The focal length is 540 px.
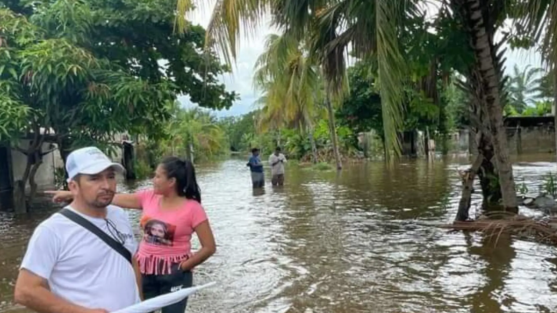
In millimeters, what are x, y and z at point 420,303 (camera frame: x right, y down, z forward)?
(1452, 1493, 5446)

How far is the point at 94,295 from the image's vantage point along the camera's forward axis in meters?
2.43

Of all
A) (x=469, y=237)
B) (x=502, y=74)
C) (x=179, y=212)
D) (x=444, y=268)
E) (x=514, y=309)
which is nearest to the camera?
(x=179, y=212)

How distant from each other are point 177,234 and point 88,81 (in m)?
8.35

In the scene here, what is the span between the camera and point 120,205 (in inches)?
159

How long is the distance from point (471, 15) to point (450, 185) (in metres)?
8.48

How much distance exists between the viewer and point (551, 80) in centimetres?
739

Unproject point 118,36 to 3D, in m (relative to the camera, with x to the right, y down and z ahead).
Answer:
(-3.83, -2.88, 12.91)

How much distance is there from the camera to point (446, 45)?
28.2ft

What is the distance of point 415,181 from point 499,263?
11.4 metres

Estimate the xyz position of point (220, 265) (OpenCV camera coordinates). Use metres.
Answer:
(-0.81, 1.53, 7.59)

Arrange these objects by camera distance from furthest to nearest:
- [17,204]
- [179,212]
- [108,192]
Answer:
1. [17,204]
2. [179,212]
3. [108,192]

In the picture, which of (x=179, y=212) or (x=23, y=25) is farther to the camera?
(x=23, y=25)

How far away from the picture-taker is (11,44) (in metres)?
11.1

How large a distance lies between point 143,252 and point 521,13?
18.5ft

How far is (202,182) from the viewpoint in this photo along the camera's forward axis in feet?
75.7

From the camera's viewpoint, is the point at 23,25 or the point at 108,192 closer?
the point at 108,192

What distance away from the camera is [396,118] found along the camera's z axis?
6518 millimetres

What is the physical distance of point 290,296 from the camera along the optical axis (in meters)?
5.95

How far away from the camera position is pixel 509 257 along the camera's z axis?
7073mm

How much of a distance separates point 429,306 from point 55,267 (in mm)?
4001

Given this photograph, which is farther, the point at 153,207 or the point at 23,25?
the point at 23,25

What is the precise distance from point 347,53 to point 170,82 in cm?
470
